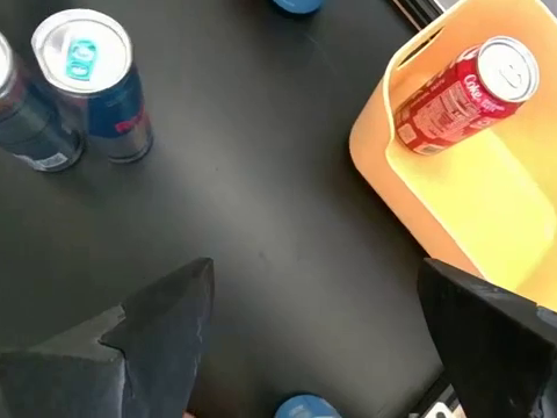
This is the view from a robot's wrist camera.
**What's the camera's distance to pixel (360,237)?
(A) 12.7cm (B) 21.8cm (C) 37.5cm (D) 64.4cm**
(C)

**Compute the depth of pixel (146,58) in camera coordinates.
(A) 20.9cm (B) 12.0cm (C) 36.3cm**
(C)

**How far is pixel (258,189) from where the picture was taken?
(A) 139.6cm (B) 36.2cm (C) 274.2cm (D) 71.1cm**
(B)

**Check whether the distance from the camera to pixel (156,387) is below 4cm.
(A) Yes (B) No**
(B)

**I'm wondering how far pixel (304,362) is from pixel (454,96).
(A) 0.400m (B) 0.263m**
(B)

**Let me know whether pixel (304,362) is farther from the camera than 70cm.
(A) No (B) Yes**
(A)

